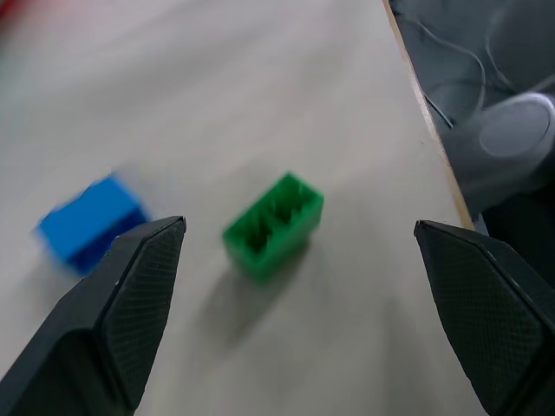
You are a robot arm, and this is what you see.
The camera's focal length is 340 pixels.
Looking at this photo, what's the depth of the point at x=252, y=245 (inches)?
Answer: 4.8
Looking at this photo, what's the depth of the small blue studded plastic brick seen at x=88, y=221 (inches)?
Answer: 4.6
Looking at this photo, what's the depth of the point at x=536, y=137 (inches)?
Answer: 12.1
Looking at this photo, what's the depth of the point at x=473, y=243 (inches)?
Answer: 3.0
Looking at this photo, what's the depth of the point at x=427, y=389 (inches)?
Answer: 3.7
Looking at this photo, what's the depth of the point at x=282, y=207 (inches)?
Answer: 4.9
